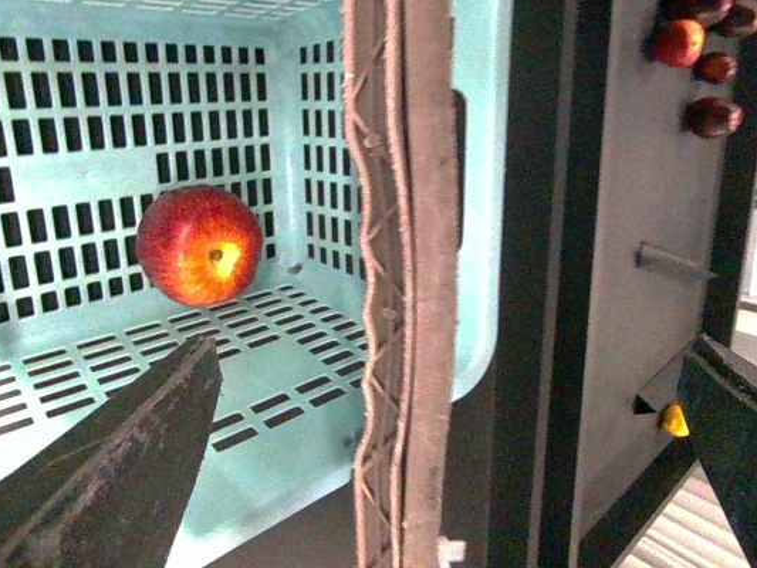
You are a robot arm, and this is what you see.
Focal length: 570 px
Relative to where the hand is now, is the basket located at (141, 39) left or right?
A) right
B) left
B
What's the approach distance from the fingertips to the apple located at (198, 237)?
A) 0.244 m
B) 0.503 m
A
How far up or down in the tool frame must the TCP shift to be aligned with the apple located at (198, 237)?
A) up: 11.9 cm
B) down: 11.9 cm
B
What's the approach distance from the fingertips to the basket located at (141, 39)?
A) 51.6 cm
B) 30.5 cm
B
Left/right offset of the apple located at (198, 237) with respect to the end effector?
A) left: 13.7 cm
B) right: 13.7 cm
A
